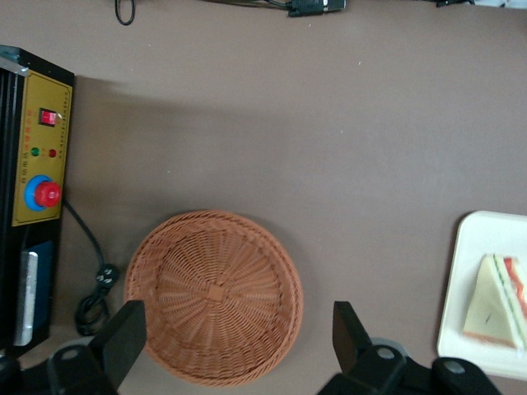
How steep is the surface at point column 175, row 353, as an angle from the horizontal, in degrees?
About 55°.
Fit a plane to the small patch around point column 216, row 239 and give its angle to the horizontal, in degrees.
About 1°.
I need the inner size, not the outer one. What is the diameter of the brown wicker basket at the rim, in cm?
About 27.1 cm.
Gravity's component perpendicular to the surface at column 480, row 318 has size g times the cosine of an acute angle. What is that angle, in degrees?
About 5°.
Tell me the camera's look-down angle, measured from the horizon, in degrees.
About 83°.
